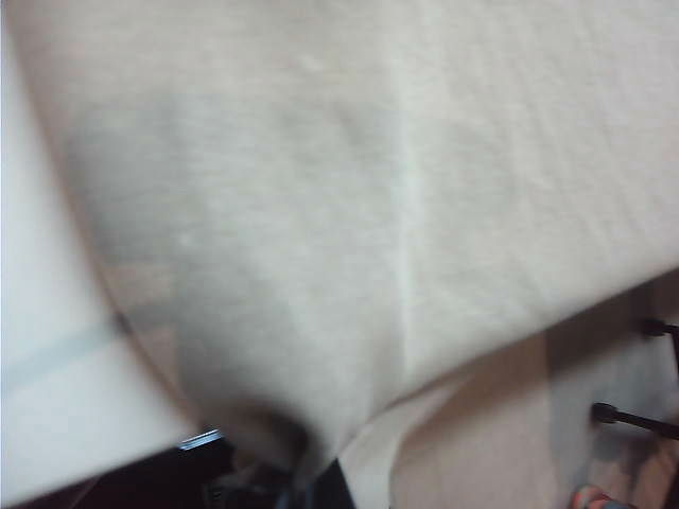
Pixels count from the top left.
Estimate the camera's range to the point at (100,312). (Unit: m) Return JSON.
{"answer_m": 0.080}

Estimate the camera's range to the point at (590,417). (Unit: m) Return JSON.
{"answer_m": 1.396}

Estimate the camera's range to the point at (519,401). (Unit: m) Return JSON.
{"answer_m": 1.227}

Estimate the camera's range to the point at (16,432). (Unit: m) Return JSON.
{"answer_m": 0.072}

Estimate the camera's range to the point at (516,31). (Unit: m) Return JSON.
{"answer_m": 0.141}

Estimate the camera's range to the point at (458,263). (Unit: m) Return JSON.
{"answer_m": 0.124}

